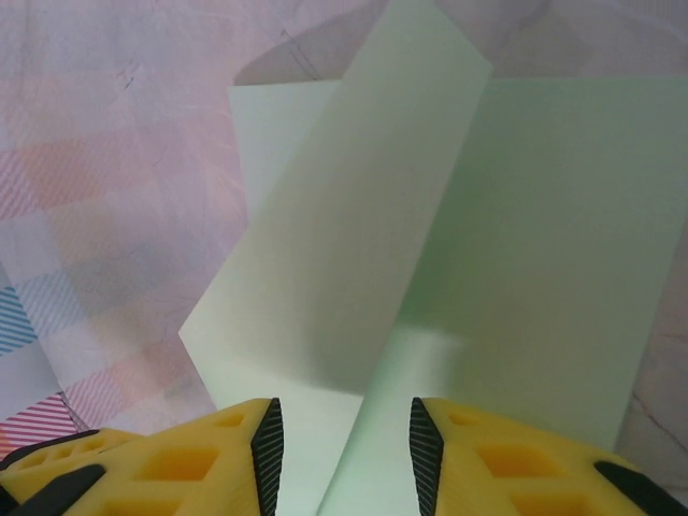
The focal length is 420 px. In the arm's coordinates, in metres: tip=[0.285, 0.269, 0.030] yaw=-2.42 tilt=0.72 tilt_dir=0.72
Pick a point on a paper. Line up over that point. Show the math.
Paper: at (524, 323)
Spot straight below the gripper: (393, 376)
Offset right in the image ~ 0.027 m
Offset up in the image ~ 0.028 m
Image right, in the arm's axes = (cos(yaw), sin(yaw)) = (cos(-2.42), sin(-2.42)) = (-0.751, -0.661)
Image up, in the arm's axes = (-sin(yaw), cos(yaw)) = (0.661, -0.751)
Move = offset right * image right + offset up * image up = 0.027 * (-0.751, -0.661) + 0.028 * (0.661, -0.751) = (-0.002, -0.039) m
New position = tip + move = (0.285, 0.269) + (-0.002, -0.039) = (0.283, 0.230) m
Distance to move = sqrt((-0.002)**2 + (-0.039)**2) = 0.039 m
Lined up already (within 0.02 m)? 0.039 >= 0.02, so no
